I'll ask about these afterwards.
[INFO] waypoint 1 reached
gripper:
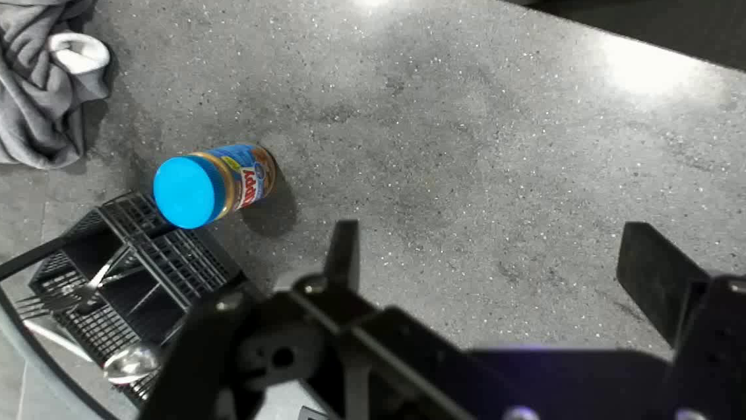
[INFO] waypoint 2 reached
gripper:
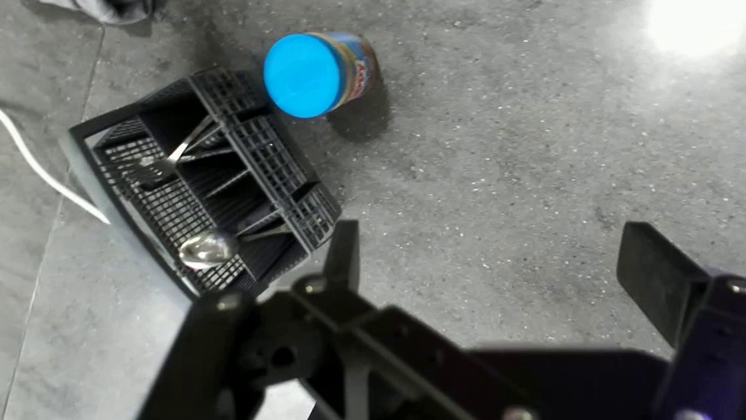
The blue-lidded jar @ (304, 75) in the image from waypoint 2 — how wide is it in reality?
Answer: Around 7.0 centimeters across.
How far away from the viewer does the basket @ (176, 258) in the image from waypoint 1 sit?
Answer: Approximately 55.3 centimeters.
